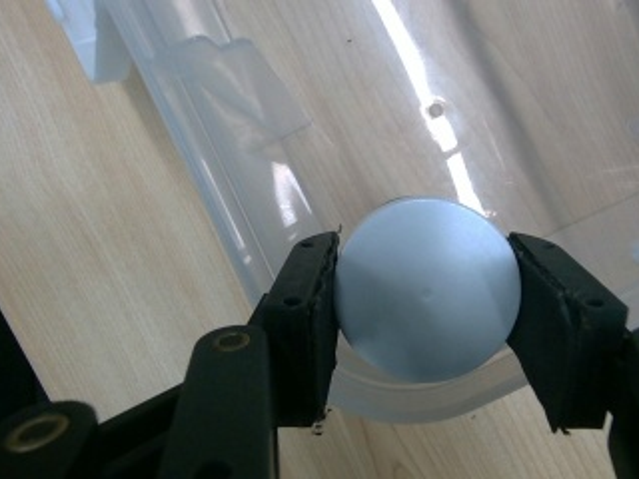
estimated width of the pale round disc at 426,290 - 0.037 meters.
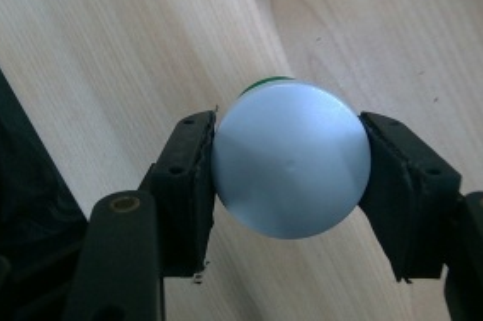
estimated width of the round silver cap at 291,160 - 0.037 meters.
